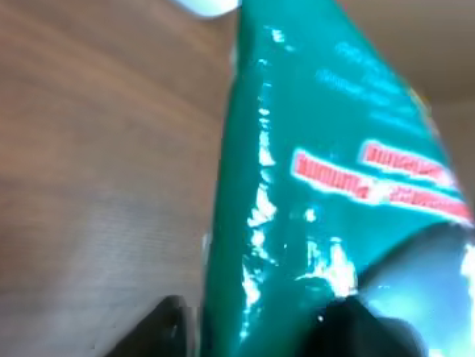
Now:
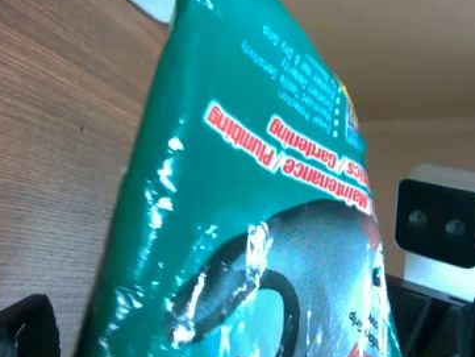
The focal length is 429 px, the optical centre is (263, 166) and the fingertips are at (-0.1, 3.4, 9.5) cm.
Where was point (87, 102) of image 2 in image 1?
[134, 101]
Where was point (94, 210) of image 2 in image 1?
[147, 205]
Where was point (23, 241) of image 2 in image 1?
[82, 237]
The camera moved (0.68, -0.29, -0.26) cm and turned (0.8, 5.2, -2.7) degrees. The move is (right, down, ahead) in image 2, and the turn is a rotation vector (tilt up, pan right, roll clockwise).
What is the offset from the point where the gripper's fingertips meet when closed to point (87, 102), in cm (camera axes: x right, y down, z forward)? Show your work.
Same point in image 1: (134, 101)
Lens distortion: small
Without the rotation = (134, 101) rotated by (-0.8, -5.2, 2.7) degrees = (94, 98)
Disparity in x = 94 - 87 = 7 px, too small to triangulate
Depth by eye: about 31.1 cm
Right of the camera: about -12.9 cm
Down from the camera: about -4.7 cm
Offset = (right, down, depth) - fingertips = (-12.9, -4.7, 31.1) - (-0.1, 3.4, 9.5) = (-12.8, -8.1, 21.6) cm
Between the fingers? no
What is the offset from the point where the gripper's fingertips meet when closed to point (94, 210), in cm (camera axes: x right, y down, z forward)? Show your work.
Same point in image 1: (147, 205)
Lens distortion: small
Without the rotation = (147, 205) rotated by (-0.8, -5.2, 2.7) degrees = (102, 206)
Disparity in x = 102 - 94 = 8 px, too small to triangulate
Depth by eye: about 31.5 cm
Right of the camera: about -12.6 cm
Down from the camera: about 3.2 cm
Offset = (right, down, depth) - fingertips = (-12.6, 3.2, 31.5) - (-0.1, 3.4, 9.5) = (-12.5, -0.2, 22.0) cm
Between the fingers? no
